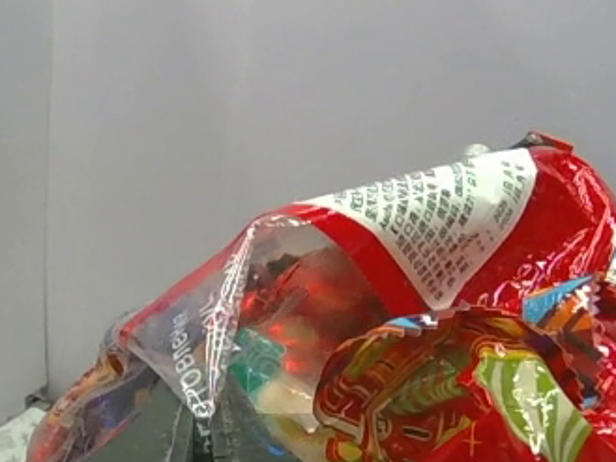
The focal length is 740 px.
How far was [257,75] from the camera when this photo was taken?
0.725 metres

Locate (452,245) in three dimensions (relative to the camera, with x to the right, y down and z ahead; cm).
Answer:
(3.2, 0.4, 17.1)

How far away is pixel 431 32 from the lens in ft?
2.148

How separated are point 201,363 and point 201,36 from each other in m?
0.663

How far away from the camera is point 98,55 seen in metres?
0.790

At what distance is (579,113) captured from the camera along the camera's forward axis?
0.625 metres

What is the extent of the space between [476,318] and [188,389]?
0.050 m

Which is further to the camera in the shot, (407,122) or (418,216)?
(407,122)

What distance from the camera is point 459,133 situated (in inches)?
26.18

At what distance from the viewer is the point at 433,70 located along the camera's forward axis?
661mm

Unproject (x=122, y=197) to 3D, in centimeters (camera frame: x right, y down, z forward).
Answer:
(-21.1, -3.9, 82.3)

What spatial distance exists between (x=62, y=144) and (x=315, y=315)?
0.755m

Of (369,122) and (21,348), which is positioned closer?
(369,122)

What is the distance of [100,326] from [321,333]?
0.784 metres

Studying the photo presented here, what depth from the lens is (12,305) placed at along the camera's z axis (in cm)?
85.6

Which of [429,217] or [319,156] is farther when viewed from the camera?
[319,156]

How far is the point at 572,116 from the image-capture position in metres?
0.627

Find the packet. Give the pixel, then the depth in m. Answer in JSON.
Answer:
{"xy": [467, 376], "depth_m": 0.123}
